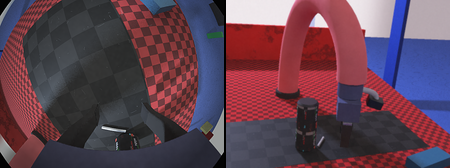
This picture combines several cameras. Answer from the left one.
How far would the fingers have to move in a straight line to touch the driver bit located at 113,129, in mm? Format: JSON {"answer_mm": 63}
